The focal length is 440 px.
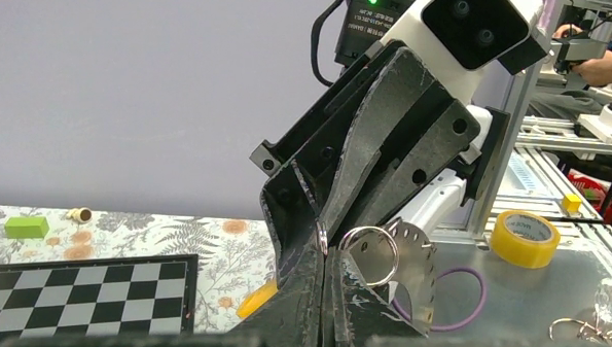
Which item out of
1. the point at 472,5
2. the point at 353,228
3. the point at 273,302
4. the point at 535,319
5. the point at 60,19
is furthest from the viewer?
the point at 60,19

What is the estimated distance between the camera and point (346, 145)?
18.6cm

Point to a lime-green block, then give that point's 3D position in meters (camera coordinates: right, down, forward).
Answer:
(26, 228), at (-0.431, 0.085, 0.703)

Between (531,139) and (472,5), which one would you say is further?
(531,139)

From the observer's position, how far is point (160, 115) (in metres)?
0.723

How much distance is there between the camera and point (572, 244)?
2.513ft

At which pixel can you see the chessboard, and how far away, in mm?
(52,304), 566 mm

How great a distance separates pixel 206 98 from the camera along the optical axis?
70.9 centimetres

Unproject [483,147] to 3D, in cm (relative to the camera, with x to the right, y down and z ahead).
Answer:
(22.3, -3.2, 54.1)

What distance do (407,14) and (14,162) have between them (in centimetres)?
75.4

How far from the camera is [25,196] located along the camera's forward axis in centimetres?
79.3

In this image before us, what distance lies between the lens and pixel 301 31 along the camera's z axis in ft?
2.169

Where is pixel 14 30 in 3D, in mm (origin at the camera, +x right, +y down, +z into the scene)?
(-411, -201, 666)

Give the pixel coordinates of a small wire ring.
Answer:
[369, 229]

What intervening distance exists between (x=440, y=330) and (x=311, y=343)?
564 millimetres

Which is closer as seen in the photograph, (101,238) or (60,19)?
(60,19)

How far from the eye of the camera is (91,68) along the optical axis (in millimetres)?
690

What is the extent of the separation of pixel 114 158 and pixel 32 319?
29.5 cm

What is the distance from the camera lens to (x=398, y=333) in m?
0.076

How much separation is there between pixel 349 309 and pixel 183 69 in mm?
656
